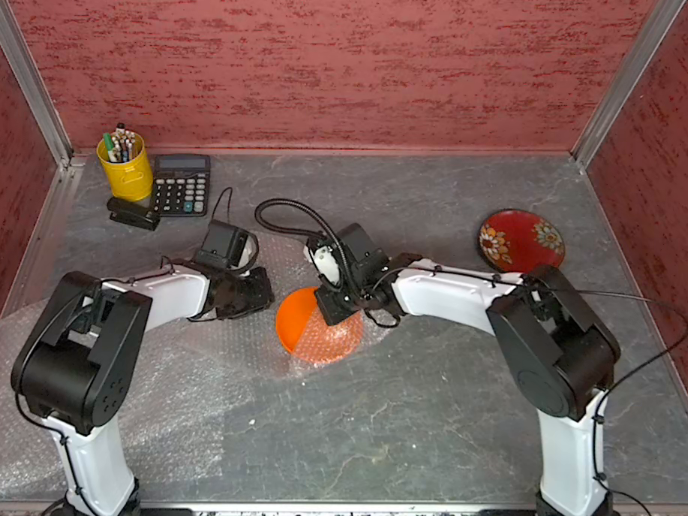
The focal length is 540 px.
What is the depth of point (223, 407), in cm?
86.5
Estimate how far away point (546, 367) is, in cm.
51.9
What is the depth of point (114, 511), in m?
0.634
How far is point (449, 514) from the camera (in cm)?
78.9
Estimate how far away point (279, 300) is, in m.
0.984
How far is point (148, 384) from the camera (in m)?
0.887
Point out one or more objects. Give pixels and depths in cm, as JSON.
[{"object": "clear bubble wrap sheet", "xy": [175, 439], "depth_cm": 83.8}, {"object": "bubble wrapped pink plate", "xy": [204, 384], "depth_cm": 88.9}, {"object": "black calculator", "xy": [180, 185], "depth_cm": 114.7}, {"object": "yellow pen cup", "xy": [130, 181], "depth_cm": 108.3}, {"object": "pens in cup", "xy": [120, 143], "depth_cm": 100.9}, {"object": "black stapler", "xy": [142, 213], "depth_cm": 108.1}]
